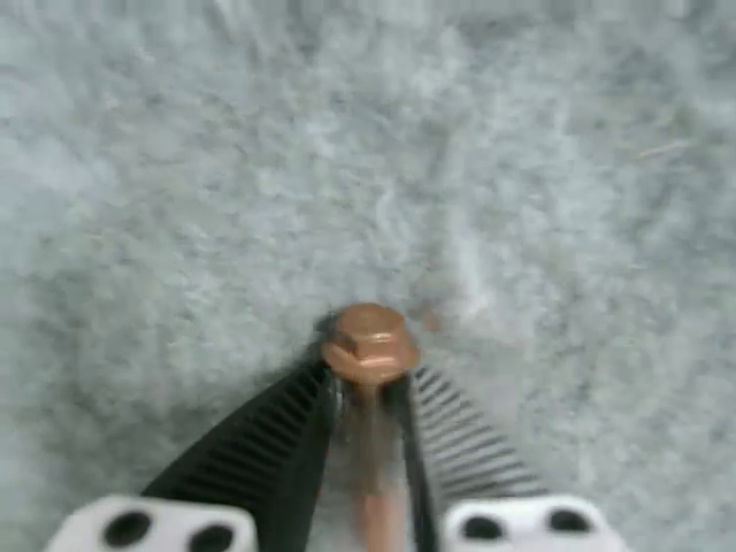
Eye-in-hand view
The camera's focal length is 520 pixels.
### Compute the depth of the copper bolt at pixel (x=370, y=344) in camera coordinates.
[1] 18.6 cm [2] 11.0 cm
[2]

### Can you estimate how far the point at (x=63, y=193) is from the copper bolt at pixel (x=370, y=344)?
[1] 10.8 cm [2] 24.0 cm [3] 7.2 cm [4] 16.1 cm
[3]

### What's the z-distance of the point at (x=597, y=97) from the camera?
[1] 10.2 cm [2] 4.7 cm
[1]

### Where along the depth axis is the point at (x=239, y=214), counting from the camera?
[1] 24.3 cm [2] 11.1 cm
[2]

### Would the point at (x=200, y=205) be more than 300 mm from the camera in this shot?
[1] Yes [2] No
[2]

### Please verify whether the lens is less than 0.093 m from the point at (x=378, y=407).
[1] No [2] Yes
[1]

